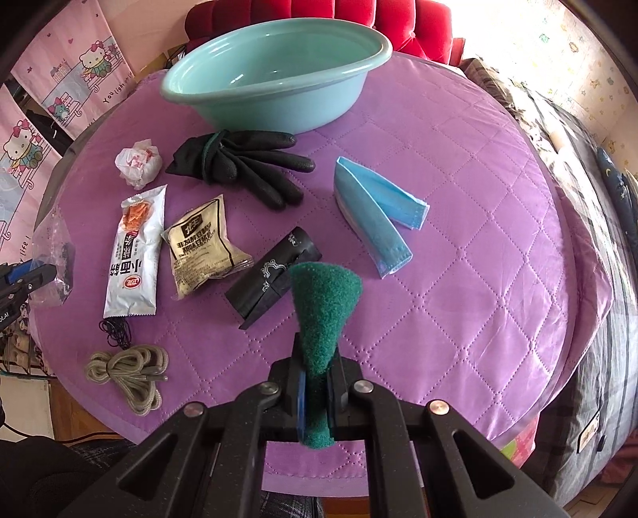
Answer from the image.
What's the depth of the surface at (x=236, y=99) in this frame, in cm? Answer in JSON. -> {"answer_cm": 15}
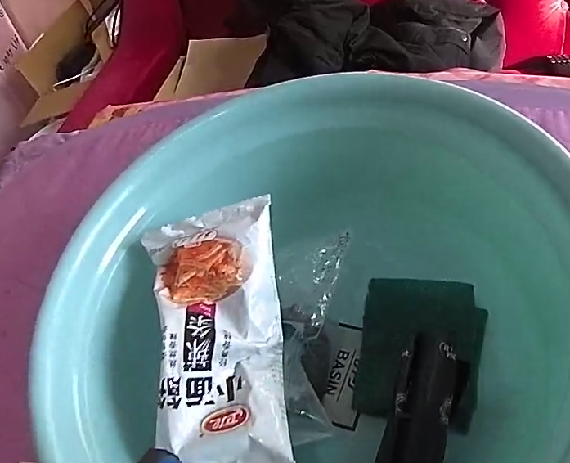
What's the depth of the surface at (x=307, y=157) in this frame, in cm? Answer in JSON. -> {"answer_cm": 29}
